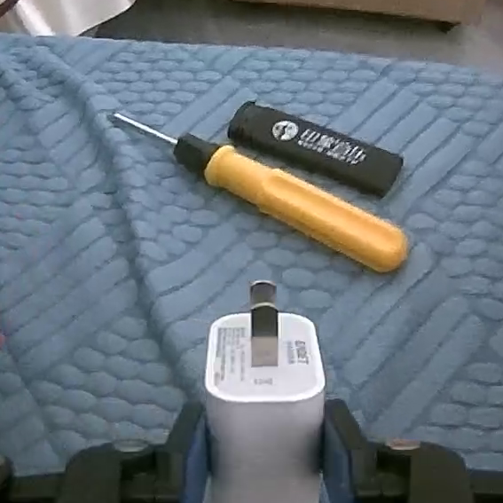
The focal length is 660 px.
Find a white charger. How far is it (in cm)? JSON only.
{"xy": [263, 421], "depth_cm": 11.7}
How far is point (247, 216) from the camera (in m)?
0.288
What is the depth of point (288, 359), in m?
0.126
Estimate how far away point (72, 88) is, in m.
0.342
